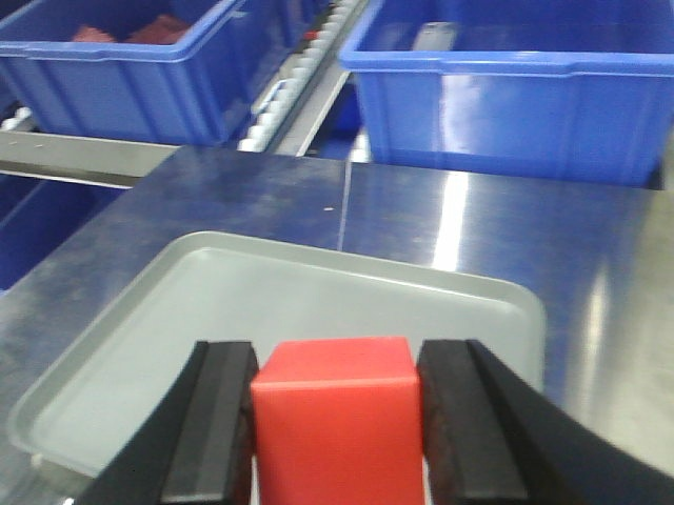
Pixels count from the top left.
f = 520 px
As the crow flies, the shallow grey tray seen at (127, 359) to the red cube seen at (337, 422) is 35.6 cm.
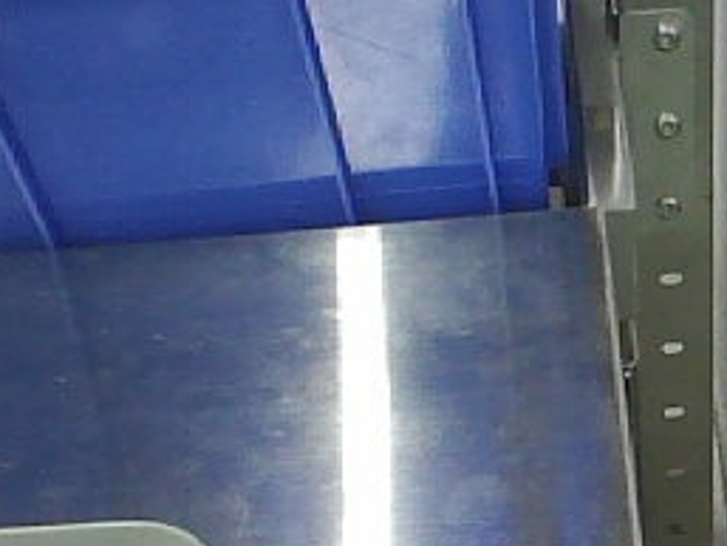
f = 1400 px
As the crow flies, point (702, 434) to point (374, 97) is 36.2 cm.
